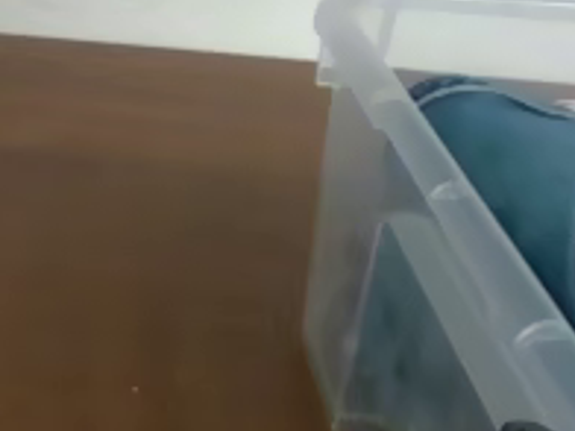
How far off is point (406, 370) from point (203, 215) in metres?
0.161

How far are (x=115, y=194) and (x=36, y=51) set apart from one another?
0.567 feet

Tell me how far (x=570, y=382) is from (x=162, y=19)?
463 millimetres

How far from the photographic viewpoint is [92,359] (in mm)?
364

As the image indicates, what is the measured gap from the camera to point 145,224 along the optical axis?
0.448 metres

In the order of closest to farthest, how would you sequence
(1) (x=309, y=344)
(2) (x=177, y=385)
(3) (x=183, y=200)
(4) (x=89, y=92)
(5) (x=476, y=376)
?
1. (5) (x=476, y=376)
2. (2) (x=177, y=385)
3. (1) (x=309, y=344)
4. (3) (x=183, y=200)
5. (4) (x=89, y=92)

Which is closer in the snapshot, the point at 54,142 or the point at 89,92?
the point at 54,142

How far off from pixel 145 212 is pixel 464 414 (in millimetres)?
204

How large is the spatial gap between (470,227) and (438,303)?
1.07 inches

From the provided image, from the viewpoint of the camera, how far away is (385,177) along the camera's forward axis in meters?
0.290

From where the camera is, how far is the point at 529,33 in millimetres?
371

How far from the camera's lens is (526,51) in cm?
37.4

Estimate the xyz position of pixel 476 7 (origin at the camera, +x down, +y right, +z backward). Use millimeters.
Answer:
(-74, 64, -361)

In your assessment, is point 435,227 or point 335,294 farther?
point 335,294

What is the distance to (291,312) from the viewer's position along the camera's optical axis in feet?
1.364

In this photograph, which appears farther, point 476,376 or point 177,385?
point 177,385

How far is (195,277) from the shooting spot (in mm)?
421

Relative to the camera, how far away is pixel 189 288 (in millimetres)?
414

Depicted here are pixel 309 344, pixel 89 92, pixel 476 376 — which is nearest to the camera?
pixel 476 376

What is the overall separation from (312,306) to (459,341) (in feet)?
0.473

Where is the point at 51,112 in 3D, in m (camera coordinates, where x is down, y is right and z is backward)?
(-0.057, -0.131, -0.523)

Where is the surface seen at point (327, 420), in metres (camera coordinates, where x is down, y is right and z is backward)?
(0.074, 0.012, -0.367)

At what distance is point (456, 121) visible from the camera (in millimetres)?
334
